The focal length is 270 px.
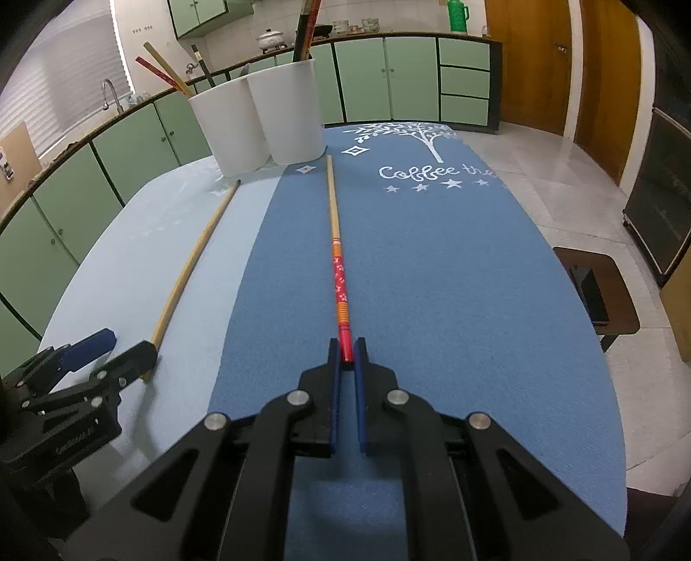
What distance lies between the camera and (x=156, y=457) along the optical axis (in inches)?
3.72

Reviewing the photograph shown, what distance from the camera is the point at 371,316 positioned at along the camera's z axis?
0.141 meters

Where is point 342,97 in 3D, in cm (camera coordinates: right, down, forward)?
(-2.9, -139.7, 164.4)

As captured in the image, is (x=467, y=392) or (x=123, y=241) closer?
(x=467, y=392)

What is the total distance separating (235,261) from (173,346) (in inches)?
3.08

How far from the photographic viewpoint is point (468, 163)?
0.785 feet

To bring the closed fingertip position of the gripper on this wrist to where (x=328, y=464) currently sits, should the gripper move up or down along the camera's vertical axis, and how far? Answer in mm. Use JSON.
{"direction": "down", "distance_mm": 42}

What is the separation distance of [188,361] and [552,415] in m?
0.203

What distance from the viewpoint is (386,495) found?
0.267ft

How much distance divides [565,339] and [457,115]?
6.669 ft

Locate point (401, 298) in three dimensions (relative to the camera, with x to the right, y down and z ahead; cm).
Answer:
(3.1, 0.9, 14.5)

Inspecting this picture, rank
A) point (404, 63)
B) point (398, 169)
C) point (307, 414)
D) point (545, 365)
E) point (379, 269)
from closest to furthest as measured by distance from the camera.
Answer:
point (307, 414) → point (545, 365) → point (379, 269) → point (398, 169) → point (404, 63)

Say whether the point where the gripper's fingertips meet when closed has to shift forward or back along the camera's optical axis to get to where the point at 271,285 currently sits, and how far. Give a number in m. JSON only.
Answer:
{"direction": "forward", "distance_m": 0.037}

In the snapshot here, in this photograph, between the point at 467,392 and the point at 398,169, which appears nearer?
the point at 467,392

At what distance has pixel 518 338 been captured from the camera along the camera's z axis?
11.6 cm

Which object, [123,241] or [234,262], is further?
[123,241]

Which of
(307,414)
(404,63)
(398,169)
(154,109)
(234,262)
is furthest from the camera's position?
(404,63)

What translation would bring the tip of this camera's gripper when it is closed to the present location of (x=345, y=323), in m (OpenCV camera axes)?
(-0.001, -0.015, 0.006)

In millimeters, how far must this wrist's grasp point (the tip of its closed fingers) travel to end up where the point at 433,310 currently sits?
51

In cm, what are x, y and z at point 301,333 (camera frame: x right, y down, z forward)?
(-2.4, 2.8, 14.0)

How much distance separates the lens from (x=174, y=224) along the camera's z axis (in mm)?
249

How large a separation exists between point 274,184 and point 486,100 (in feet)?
6.444

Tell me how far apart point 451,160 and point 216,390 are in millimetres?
291

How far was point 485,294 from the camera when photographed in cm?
13.7

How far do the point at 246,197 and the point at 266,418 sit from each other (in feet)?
0.779

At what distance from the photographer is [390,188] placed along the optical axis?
0.221 metres

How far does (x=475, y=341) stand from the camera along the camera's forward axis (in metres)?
0.121
